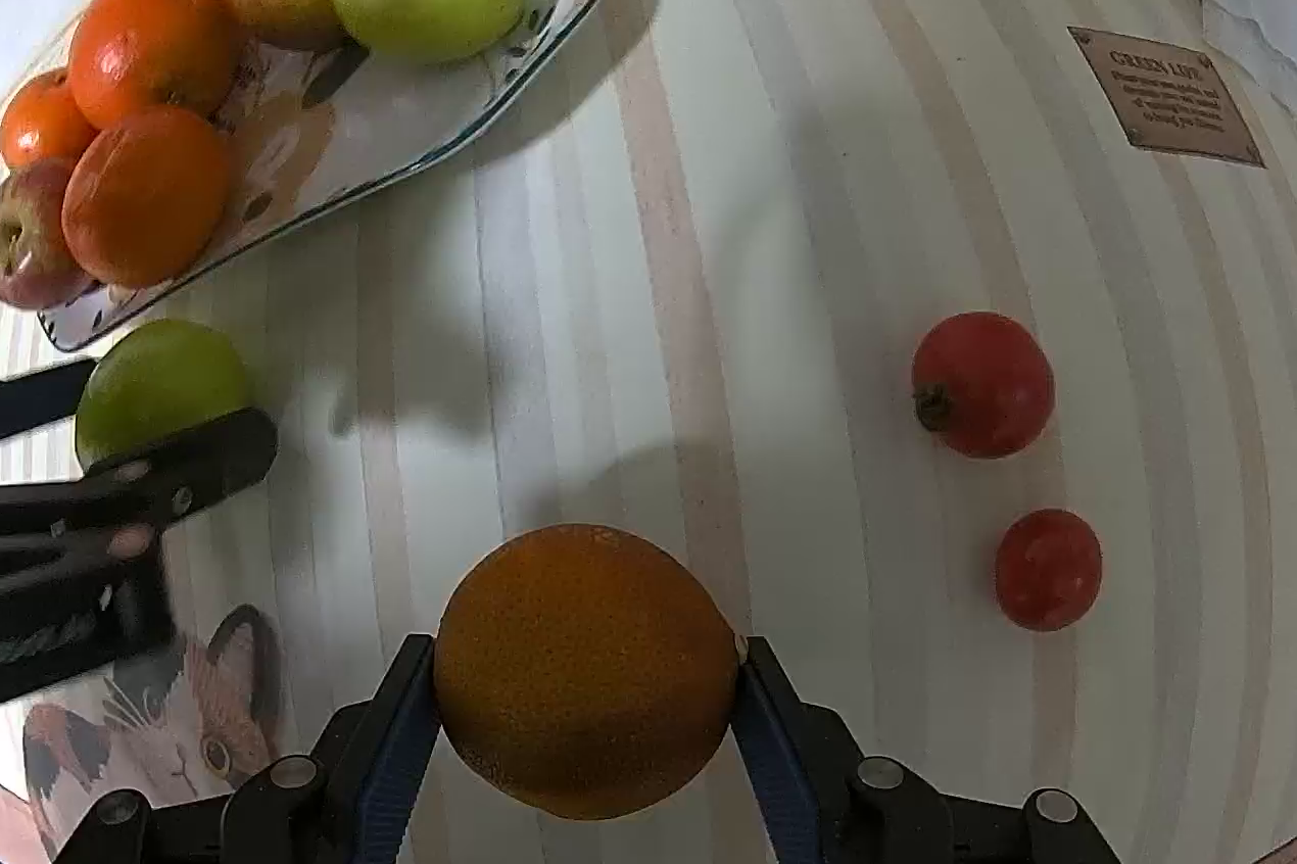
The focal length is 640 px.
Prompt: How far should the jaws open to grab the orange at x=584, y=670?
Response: Roughly 5.0 centimetres.

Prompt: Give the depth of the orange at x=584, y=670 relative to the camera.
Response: It's 8.9 centimetres away.

